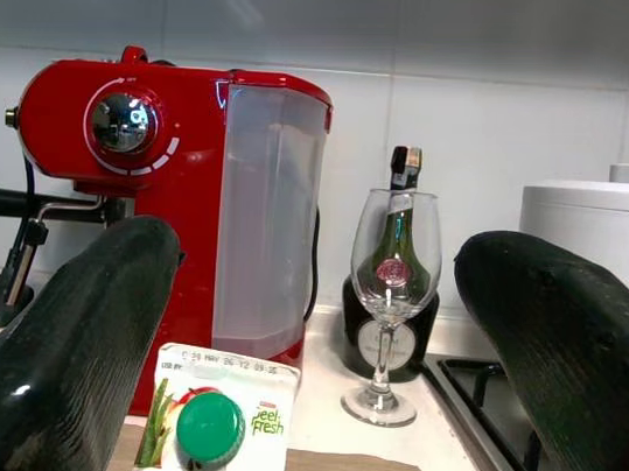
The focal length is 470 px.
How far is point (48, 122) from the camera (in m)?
0.359
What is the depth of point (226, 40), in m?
0.577
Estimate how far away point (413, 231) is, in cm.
40.7
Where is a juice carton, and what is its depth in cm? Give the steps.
Location: (216, 431)
Edge pixels: (149, 414), (286, 437)
Apparent span = sqrt((286 - 149)**2 + (437 - 414)**2) = 139 px
Actual span ~ 6.3 cm
Distance from the camera = focal length * actual span / apparent span = 470 * 6.3 / 139 = 21.3 cm
